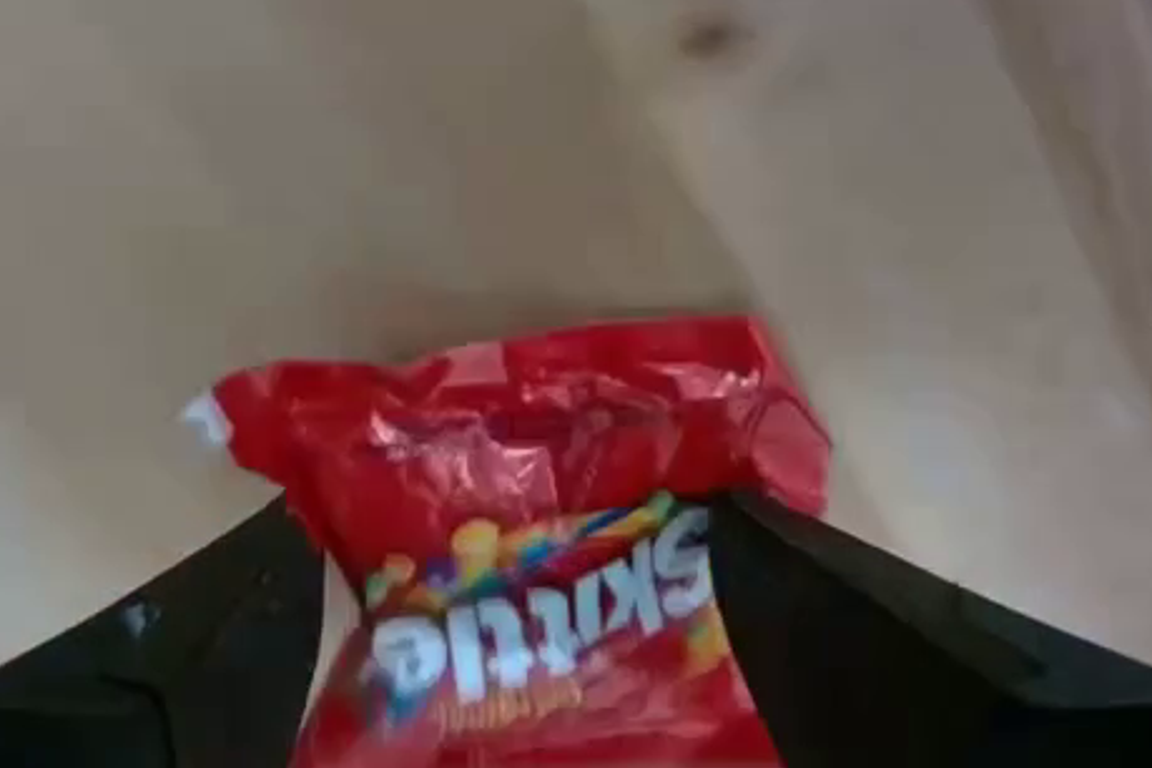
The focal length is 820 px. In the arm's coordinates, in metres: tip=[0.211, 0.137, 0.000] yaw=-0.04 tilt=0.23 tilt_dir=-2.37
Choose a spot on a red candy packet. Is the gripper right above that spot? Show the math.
Red candy packet: pixel (493, 468)
Spot straight below the gripper: (543, 533)
Error right in the image: about -0.006 m
Error up in the image: about 0.012 m
Image right, in the arm's axes = (cos(yaw), sin(yaw)) = (cos(-0.04), sin(-0.04)) = (0.999, -0.040)
Image up, in the arm's axes = (-sin(yaw), cos(yaw)) = (0.040, 0.999)
Move = error right * image right + error up * image up = -0.006 * (0.999, -0.040) + 0.012 * (0.040, 0.999) = (-0.006, 0.012) m
Goal = tip + move = (0.211, 0.137) + (-0.006, 0.012) = (0.205, 0.149) m
Distance to move = sqrt((-0.006)^2 + 0.012^2) = 0.013 m
Lined up (within 0.02 m)? 0.013 < 0.02, so yes
